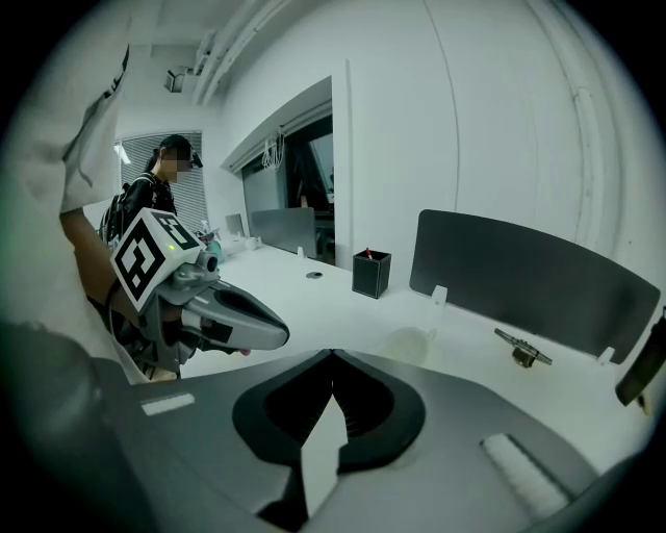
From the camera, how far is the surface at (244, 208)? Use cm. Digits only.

213.8

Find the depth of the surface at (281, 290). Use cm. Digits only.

49.3

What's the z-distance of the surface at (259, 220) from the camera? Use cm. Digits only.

100.6

